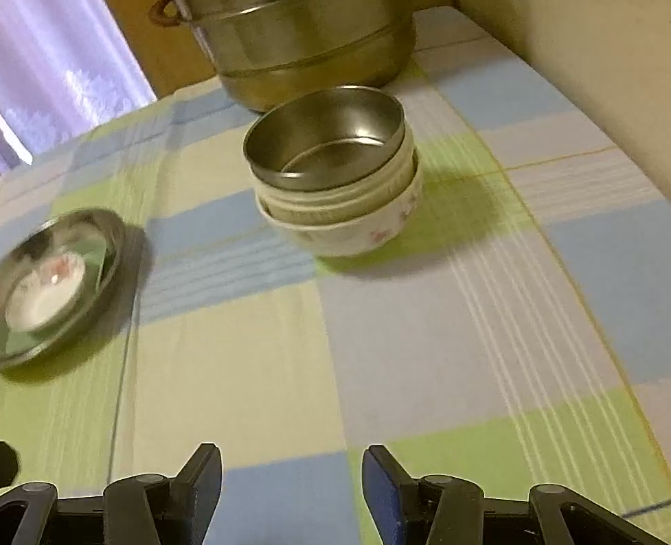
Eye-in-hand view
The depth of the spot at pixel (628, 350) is 11.4 inches.
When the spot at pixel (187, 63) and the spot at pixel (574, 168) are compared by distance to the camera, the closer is the spot at pixel (574, 168).
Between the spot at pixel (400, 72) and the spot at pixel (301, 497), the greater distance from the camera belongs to the spot at pixel (400, 72).
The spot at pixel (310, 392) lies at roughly 13.1 inches from the camera.
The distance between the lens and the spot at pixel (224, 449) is 12.5 inches.
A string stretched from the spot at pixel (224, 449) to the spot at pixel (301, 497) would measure 2.6 inches.
